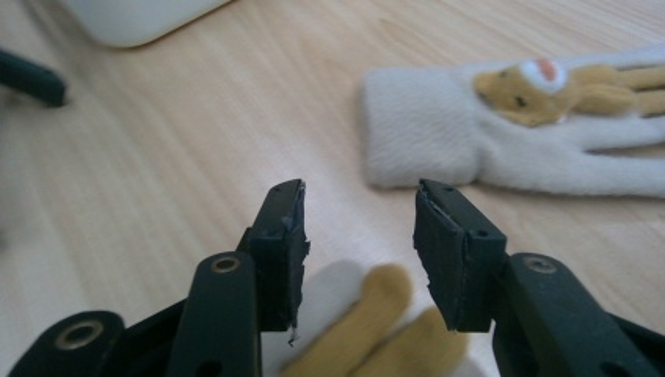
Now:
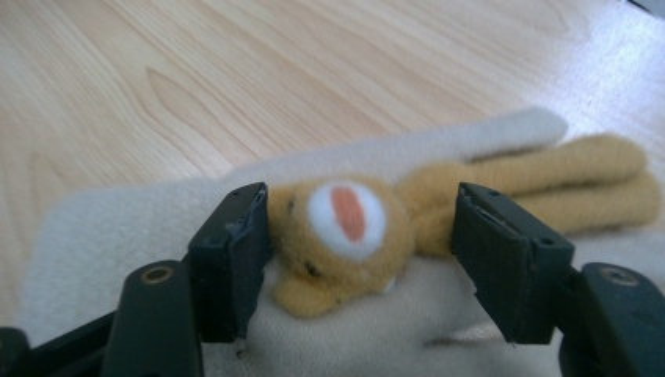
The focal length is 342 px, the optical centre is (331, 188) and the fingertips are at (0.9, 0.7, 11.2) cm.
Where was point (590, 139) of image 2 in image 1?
out of view
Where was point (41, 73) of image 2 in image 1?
[318, 20]
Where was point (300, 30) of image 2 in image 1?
out of view
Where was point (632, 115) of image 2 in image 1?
out of view
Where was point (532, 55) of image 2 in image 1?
[657, 14]
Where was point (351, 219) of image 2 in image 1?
[548, 71]
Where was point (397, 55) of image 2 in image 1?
[548, 14]
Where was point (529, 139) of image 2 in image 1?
[654, 60]
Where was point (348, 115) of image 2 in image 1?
[516, 48]
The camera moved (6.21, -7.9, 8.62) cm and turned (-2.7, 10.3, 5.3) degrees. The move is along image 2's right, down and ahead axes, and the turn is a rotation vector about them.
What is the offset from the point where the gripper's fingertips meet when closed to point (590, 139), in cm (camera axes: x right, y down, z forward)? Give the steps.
In image 1: out of view, so can't triangulate
Depth ≈ 12.2 cm
Right of the camera = (x − centre x) × depth ÷ focal length = (590 − 331) × 12.2 ÷ 342 = 9.2 cm
Down from the camera = (y − centre y) × depth ÷ focal length = (139 − 188) × 12.2 ÷ 342 = -1.7 cm
Offset = (right, down, depth) − fingertips = (9.2, -1.7, 12.2) − (0.9, 0.7, 11.2) = (8.3, -2.4, 1.0) cm
Would closing now pinch that exact spot? no
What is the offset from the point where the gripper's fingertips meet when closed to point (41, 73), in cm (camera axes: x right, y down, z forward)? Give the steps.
In image 1: (318, 20)
Lens distortion: small
Corrected for the turn = (318, 20) rotated by (2.7, -10.3, -5.3) degrees = (237, -1)
Parallax in x = 237 − 41 = 196 px
Pixels from centre = 237 − 331 = -94 px
Depth = (focal length × move right − pixels from centre × move ahead) ÷ parallax = (342 × 6.21 − (-94) × 8.62) ÷ 196 = (2123.82 − (-810.28)) ÷ 196 = 2934.1 ÷ 196 = 15.0 cm
Right of the camera ≈ -12.9 cm
Down from the camera ≈ -5.1 cm
Offset = (right, down, depth) − fingertips = (-12.9, -5.1, 15.0) − (0.9, 0.7, 11.2) = (-13.8, -5.8, 3.8) cm
Would closing now pinch that exact spot? no
